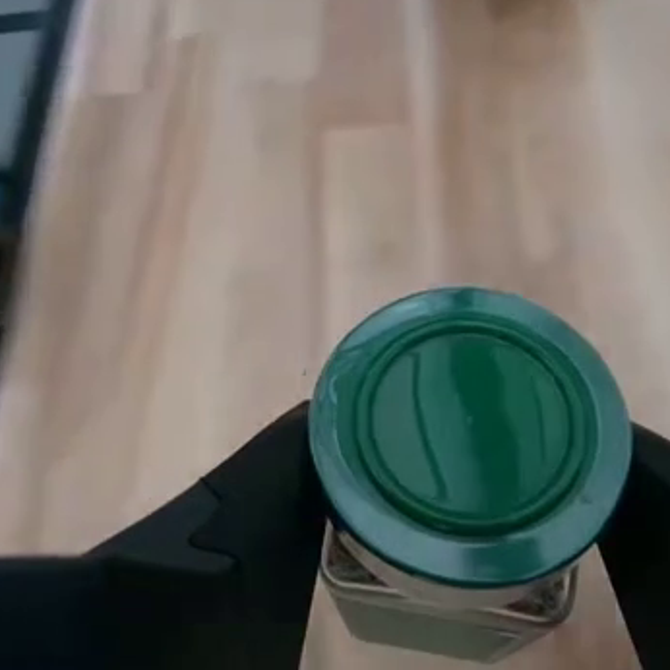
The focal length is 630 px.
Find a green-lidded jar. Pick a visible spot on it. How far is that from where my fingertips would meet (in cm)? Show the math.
Where the fingertips would meet: pixel (461, 431), depth ≈ 10.9 cm
Green-lidded jar: pixel (469, 428), depth ≈ 8.5 cm
Forward = object depth − fingertip depth = 8.5 − 10.9 = -2.4 cm
Right of the fingertips ≈ -0.1 cm
Down from the fingertips ≈ -0.4 cm
Straight-line distance = √(forward² + right² + down²) = √((-2.4)² + (-0.1)² + (-0.4)²) = 2.4 cm
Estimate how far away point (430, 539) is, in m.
0.078
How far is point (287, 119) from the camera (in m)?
0.310
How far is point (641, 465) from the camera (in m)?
0.083
